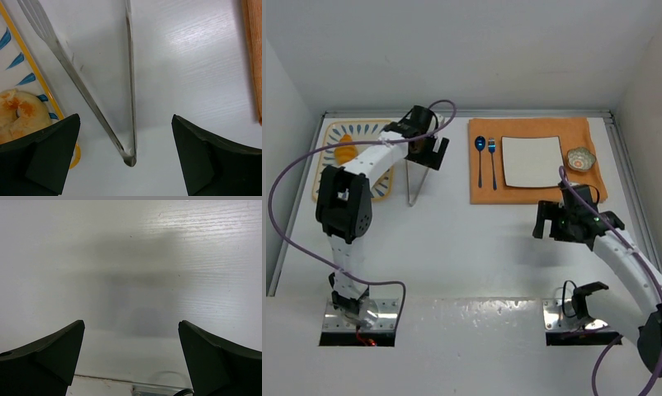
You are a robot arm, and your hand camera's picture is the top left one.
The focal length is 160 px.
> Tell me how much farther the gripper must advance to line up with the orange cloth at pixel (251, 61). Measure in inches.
3 inches
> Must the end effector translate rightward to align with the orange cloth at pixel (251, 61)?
yes
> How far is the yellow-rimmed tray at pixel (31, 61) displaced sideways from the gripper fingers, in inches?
left 5 inches
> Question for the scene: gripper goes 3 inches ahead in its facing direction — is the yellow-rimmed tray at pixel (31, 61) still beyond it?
yes
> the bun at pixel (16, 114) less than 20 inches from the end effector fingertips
yes
